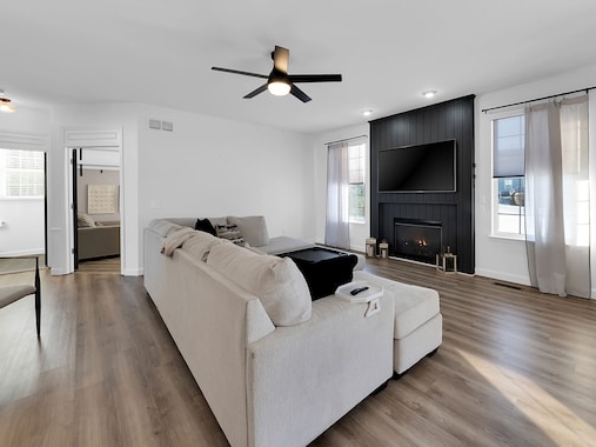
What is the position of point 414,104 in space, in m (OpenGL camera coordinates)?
(1.89, 1.92, -4.76)

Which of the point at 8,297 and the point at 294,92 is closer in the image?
the point at 8,297

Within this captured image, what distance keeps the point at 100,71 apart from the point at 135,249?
2555 mm

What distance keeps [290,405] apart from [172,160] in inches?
193

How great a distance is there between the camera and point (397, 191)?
17.7ft

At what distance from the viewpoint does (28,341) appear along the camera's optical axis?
2.74m

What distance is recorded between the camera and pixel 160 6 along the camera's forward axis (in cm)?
247

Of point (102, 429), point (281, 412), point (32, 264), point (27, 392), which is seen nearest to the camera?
point (281, 412)

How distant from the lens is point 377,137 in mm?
5733

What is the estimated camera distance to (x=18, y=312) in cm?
343

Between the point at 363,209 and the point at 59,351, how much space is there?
205 inches

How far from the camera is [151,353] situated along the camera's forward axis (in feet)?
8.15

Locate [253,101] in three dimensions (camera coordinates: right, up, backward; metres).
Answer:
(-0.67, 1.90, -4.82)

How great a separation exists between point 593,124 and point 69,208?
24.3 feet

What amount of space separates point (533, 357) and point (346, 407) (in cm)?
164

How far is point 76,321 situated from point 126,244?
6.90 feet

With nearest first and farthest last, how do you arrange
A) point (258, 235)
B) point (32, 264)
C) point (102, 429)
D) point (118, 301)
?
point (102, 429), point (118, 301), point (258, 235), point (32, 264)

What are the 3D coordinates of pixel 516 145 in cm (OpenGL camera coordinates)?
(302, 108, -396)

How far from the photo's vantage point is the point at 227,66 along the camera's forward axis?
140 inches

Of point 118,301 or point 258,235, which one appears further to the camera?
point 258,235

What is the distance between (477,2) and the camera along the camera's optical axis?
88.4 inches

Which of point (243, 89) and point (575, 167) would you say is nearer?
point (575, 167)

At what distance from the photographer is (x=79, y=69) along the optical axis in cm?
375
